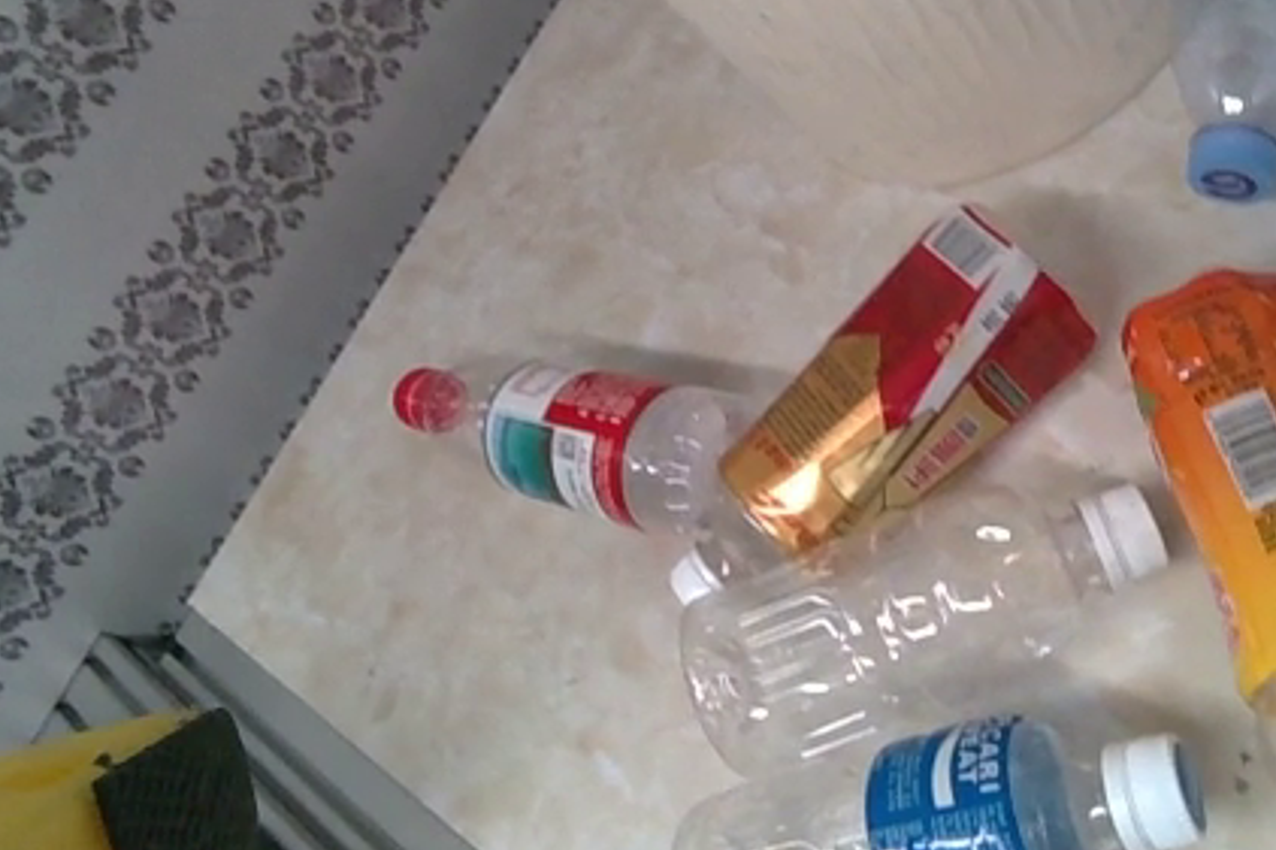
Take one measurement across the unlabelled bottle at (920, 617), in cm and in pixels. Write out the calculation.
True size ≈ 15.9 cm
Opposite edges: (697, 709), (1153, 522)
Size in the image = √((1153 − 697)² + (709 − 522)²) = 493 px
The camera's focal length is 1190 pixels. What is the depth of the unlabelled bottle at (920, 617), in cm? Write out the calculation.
Distance = focal length × true size ÷ size in the image = 1190 × 15.9 ÷ 493 = 38.4 cm
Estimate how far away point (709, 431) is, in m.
0.463
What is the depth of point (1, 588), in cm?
67.4
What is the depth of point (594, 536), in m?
0.545
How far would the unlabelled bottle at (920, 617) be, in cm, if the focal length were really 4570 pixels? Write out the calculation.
Distance = focal length × true size ÷ size in the image = 4570 × 15.9 ÷ 493 = 147.4 cm
